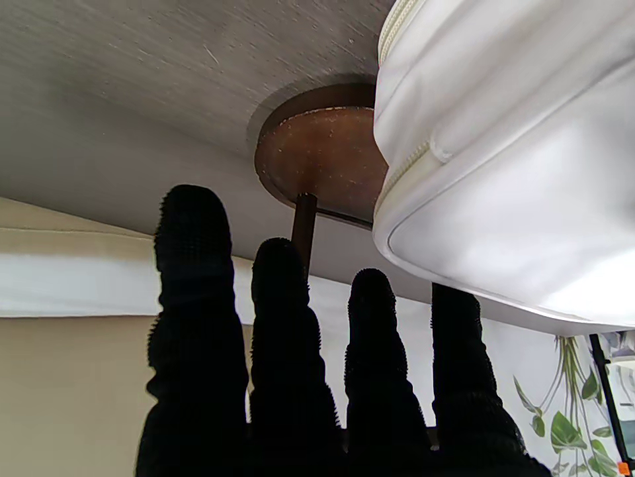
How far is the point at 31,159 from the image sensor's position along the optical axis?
0.842ft

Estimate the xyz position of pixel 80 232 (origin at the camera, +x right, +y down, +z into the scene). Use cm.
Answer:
(-20.5, -0.6, 33.8)

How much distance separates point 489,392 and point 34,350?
1.175 ft

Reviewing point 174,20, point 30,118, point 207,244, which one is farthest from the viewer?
point 30,118

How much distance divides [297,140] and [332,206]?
72mm

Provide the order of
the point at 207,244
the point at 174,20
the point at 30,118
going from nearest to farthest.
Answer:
the point at 207,244, the point at 174,20, the point at 30,118

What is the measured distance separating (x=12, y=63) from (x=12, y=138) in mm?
70

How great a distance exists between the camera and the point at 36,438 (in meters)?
0.294

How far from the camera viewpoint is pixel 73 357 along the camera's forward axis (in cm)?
32.9

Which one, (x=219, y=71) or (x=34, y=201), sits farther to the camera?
(x=34, y=201)

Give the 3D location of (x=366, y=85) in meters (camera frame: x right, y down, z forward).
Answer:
(0.024, -0.074, 0.173)

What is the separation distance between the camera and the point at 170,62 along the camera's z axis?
175 millimetres

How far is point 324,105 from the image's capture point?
0.176 metres

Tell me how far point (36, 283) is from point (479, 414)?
36.0 cm

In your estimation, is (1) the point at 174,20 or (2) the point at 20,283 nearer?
(1) the point at 174,20

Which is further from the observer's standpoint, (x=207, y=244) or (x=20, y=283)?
(x=20, y=283)

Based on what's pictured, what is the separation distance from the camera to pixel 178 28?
0.158 m

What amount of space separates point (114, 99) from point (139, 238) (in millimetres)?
192

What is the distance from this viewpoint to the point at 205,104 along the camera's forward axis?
0.644 ft

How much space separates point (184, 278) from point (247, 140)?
0.159 m

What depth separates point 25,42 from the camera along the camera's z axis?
0.173 meters

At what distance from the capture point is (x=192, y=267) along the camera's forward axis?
0.077 meters

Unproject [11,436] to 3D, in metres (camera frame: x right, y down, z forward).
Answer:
(-0.223, 0.145, 0.289)
